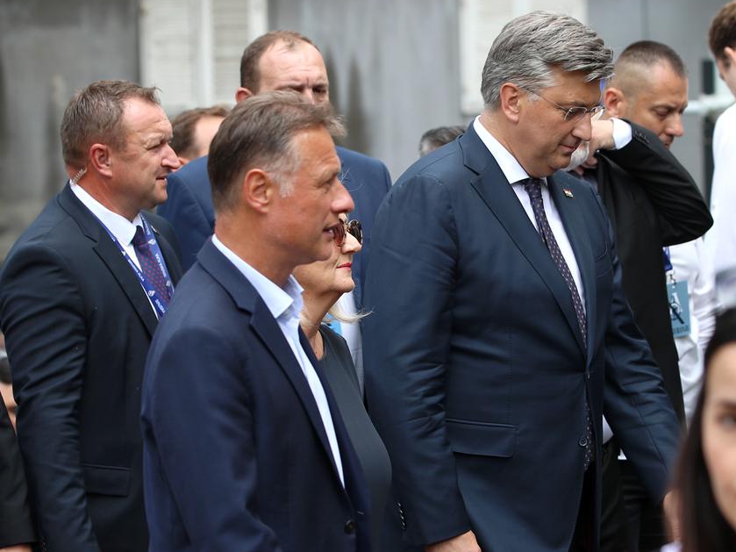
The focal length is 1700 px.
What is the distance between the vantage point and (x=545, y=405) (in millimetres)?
4834

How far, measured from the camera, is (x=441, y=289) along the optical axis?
4.78m

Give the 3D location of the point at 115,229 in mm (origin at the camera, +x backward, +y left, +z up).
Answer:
(-5443, 795, 146)

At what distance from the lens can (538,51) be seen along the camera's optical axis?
191 inches

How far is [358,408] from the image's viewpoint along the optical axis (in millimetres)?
4319

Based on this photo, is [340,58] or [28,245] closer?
[28,245]

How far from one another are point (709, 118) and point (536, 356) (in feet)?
42.2

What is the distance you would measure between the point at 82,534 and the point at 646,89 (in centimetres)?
307

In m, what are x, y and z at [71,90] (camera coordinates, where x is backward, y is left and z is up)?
(-20.21, 3.45, 2.16)

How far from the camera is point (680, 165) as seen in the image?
593 centimetres

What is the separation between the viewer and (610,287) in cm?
506

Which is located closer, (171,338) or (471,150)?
(171,338)

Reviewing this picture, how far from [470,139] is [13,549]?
1.86 m

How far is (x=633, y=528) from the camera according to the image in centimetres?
612

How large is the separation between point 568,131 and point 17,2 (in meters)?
16.6

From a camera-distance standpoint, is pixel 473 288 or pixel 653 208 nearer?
pixel 473 288

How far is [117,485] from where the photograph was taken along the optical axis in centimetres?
531

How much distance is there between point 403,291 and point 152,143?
1152 millimetres

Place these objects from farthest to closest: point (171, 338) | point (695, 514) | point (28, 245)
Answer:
point (28, 245)
point (171, 338)
point (695, 514)

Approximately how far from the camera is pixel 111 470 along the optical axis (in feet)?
17.4

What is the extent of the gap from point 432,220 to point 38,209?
1618cm

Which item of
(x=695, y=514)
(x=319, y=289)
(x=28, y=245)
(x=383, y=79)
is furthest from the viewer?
(x=383, y=79)

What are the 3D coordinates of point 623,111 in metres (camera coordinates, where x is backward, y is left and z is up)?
(-6.98, -1.05, 0.68)
